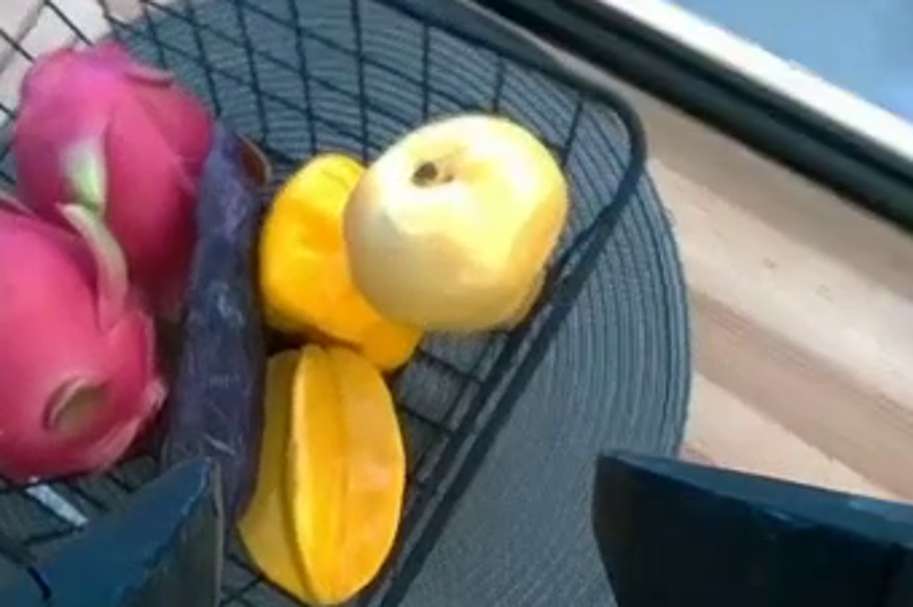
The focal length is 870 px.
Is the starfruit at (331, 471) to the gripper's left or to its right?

left

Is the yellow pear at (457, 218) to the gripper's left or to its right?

right

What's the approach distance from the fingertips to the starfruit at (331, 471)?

7.8 inches

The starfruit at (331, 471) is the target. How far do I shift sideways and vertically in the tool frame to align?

0.5 inches to the left, then 4.2 inches down

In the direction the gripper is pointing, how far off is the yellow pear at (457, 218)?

6.8 inches

